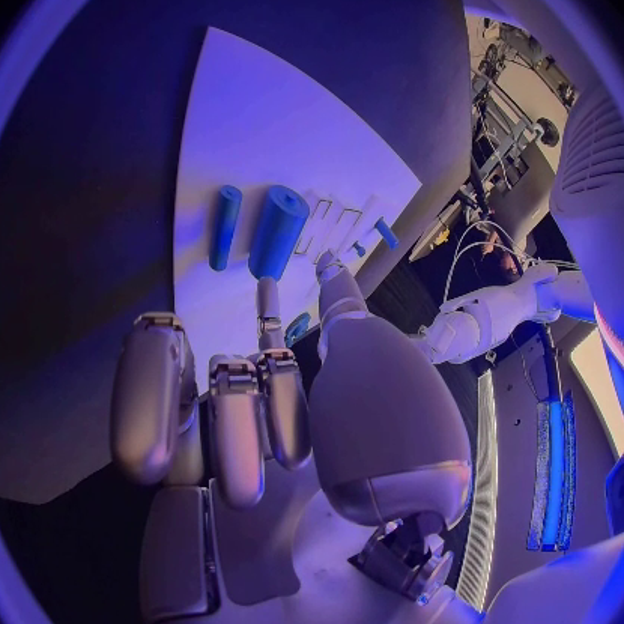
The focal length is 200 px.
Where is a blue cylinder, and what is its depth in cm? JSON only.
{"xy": [283, 215], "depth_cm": 12.2}
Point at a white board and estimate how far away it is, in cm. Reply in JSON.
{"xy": [253, 124], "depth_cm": 8.7}
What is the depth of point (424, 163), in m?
0.26
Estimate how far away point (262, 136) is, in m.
0.10
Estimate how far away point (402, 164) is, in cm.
21.8
